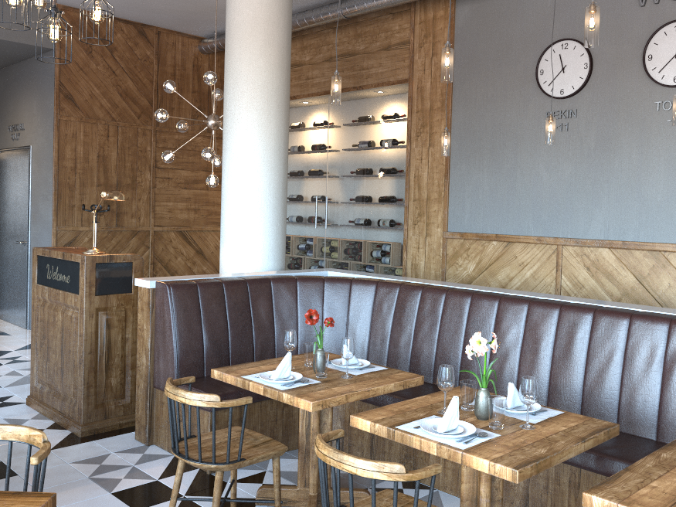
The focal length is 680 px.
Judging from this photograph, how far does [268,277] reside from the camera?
529 centimetres

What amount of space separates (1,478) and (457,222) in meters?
4.89

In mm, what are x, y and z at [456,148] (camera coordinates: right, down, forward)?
(1272, -1127, 7337)

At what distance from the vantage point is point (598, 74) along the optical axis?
20.3ft

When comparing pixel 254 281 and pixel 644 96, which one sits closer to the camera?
pixel 254 281

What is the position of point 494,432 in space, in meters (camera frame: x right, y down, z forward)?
(0.66, 0.75, 2.91)

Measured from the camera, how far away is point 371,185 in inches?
326

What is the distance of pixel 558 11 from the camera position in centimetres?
644

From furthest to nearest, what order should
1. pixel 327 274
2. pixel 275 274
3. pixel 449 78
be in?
pixel 327 274 → pixel 275 274 → pixel 449 78

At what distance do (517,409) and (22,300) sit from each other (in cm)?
768

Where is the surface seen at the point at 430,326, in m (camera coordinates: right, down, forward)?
(0.65, 0.51, 4.80)

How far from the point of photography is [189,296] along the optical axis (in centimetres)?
472

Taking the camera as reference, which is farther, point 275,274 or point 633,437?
point 275,274

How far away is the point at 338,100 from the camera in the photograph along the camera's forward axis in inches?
205

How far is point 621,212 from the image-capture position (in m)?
6.08

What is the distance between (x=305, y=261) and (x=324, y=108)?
6.68 feet

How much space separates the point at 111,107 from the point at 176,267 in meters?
2.33

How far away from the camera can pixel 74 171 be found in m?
8.51

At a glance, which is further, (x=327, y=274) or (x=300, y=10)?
(x=300, y=10)

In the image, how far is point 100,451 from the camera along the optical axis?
4664mm

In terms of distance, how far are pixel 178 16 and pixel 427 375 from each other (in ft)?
19.9

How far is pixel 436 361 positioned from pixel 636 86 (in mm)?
3171

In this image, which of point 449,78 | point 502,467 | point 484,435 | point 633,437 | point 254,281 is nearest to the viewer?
point 502,467
